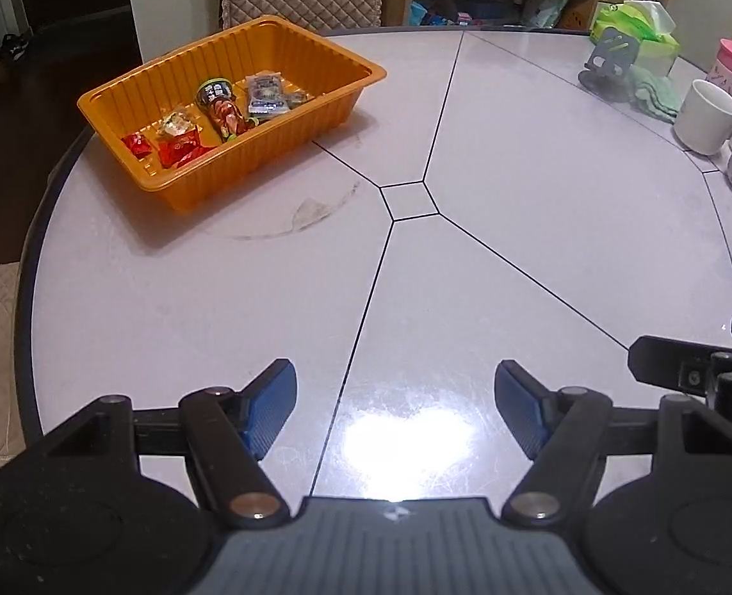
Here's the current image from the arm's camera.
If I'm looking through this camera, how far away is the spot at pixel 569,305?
38.4 centimeters
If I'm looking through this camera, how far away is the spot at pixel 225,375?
33.5 centimeters
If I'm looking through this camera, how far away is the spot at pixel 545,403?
10.0 centimeters
